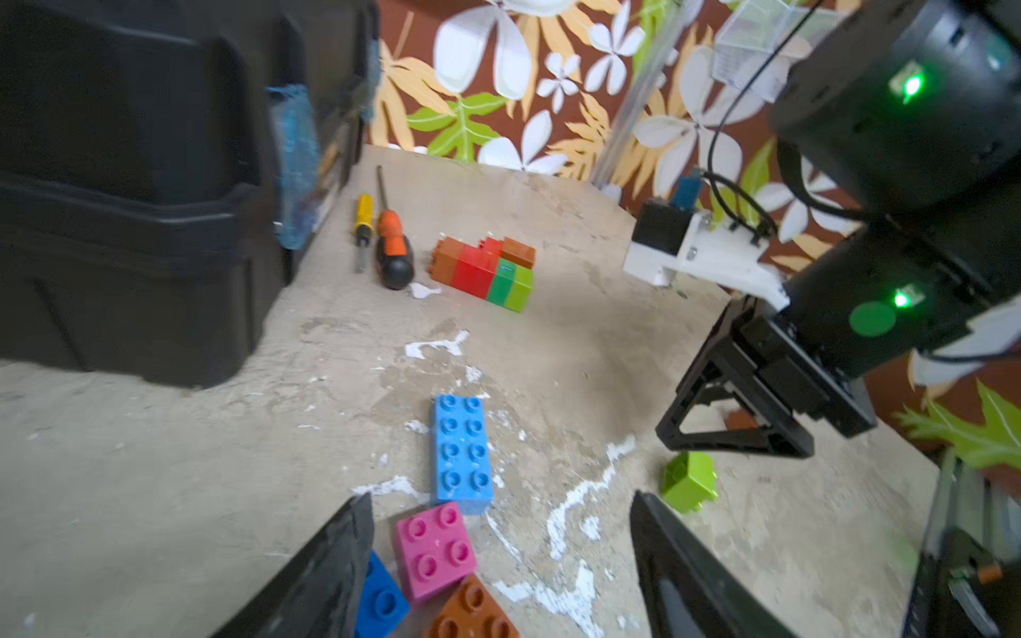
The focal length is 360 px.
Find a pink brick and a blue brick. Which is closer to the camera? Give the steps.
Pink brick: at (437, 554), depth: about 16.7 cm
Blue brick: at (462, 481), depth: about 19.5 cm
Comparison: 16.7 < 19.5
Closer to the camera: pink brick
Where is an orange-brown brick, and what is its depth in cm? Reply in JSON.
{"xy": [473, 614], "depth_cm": 15.5}
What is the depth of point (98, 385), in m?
0.19
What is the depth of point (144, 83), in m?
0.11
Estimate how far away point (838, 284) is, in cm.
17.4
